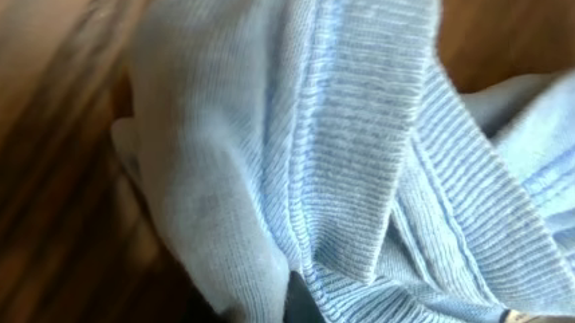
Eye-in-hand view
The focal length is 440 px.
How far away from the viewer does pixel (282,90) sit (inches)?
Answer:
3.0 in
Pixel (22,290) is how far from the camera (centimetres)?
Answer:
8.6 cm
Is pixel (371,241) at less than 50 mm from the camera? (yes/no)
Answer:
No
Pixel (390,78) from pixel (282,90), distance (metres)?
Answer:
0.019 m
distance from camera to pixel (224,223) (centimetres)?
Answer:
7.9 cm
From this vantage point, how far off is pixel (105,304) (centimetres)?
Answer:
9.4 cm
